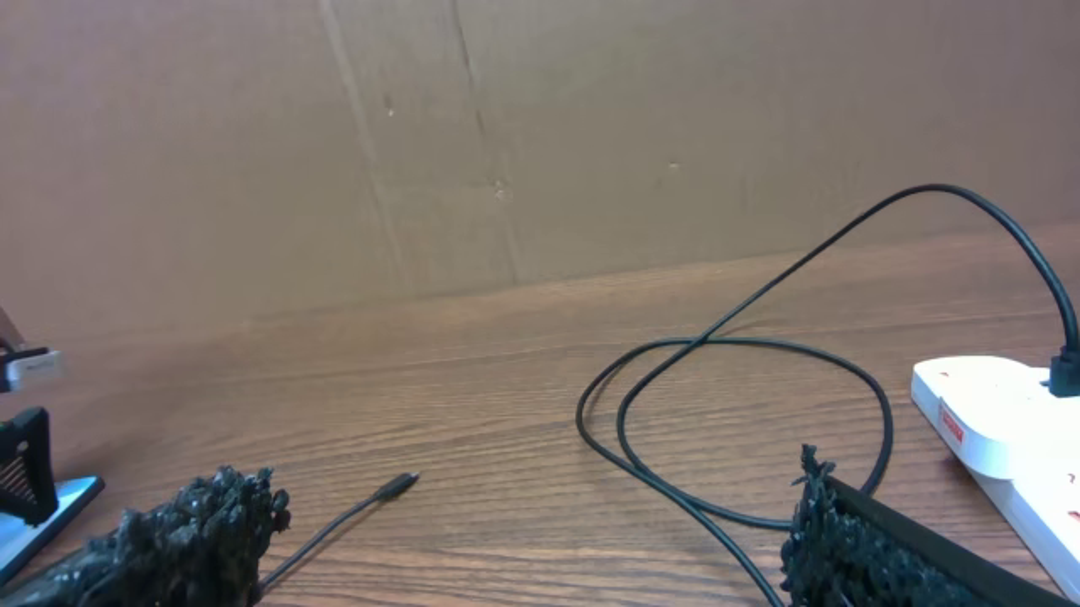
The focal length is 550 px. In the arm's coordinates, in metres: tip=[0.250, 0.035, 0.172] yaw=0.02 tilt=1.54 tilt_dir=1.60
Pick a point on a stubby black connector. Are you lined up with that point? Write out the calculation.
Stubby black connector: pixel (1063, 363)
Where the gripper would land if it went straight down: below the image
Error right in the image ≈ 0.240 m
Error up in the image ≈ 0.159 m
Image right, in the arm's axes = (cos(yaw), sin(yaw)) = (cos(0.02), sin(0.02)) = (1.000, 0.020)
Image up, in the arm's axes = (-sin(yaw), cos(yaw)) = (-0.020, 1.000)
Move = error right × image right + error up × image up = 0.240 × (1.000, 0.020) + 0.159 × (-0.020, 1.000) = (0.237, 0.164) m
New position = tip + move = (0.250, 0.035) + (0.237, 0.164) = (0.487, 0.199) m
Length of the move = √(0.237² + 0.164²) = 0.288 m
Lined up (within 0.02 m)? 0.288 ≥ 0.02, so no
